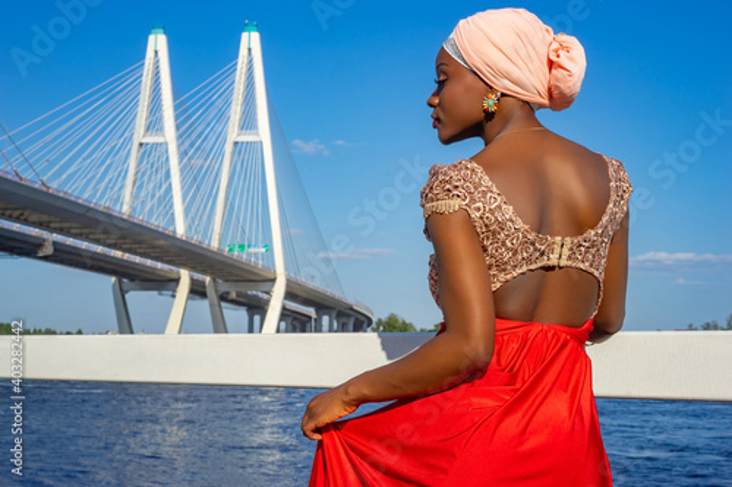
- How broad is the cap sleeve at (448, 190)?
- 0.12 m.
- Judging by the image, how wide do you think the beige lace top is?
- 0.36 m.
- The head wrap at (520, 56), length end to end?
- 0.27 m.
